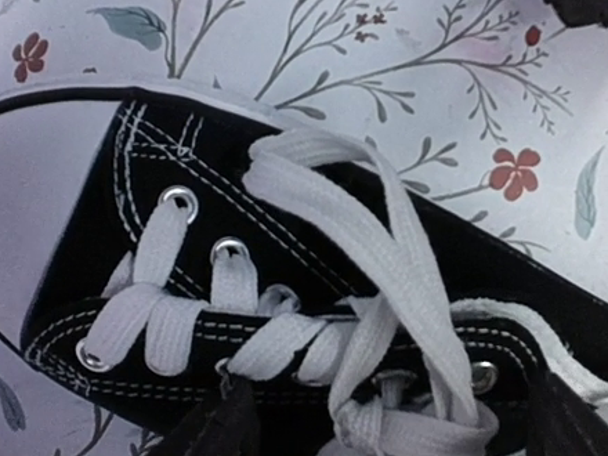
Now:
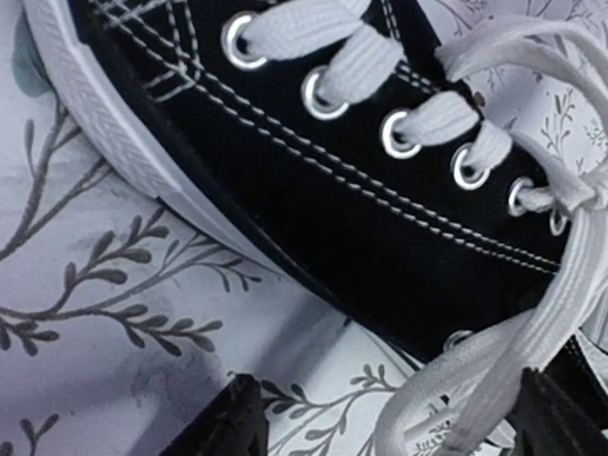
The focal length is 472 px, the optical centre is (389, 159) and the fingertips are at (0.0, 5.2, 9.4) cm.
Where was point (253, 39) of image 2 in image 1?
[95, 354]
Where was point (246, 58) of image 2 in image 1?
[99, 367]
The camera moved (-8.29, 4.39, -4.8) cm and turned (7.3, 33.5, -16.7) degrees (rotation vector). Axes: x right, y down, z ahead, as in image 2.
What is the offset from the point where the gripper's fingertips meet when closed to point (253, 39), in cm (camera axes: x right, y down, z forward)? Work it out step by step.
In image 1: (95, 354)
Lens distortion: too large to triangulate
Depth by eye ~ 7.4 cm
Right of the camera ~ -2.3 cm
Down from the camera ~ -2.0 cm
From the fingertips = (right, down, depth) - fingertips = (-2.3, -2.0, 7.4) - (0.0, 5.2, 9.4) = (-2.3, -7.2, -2.0) cm
If I closed now, would that point be between the fingertips? no
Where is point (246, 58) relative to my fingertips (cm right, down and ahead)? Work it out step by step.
In image 1: (99, 367)
Lens distortion: too large to triangulate
Depth by eye ~ 7.5 cm
Right of the camera ~ -2.4 cm
Down from the camera ~ -1.7 cm
From the fingertips = (right, down, depth) - fingertips = (-2.4, -1.7, 7.5) - (0.0, 5.2, 9.4) = (-2.4, -6.9, -1.9) cm
If I closed now, would that point be between the fingertips? no
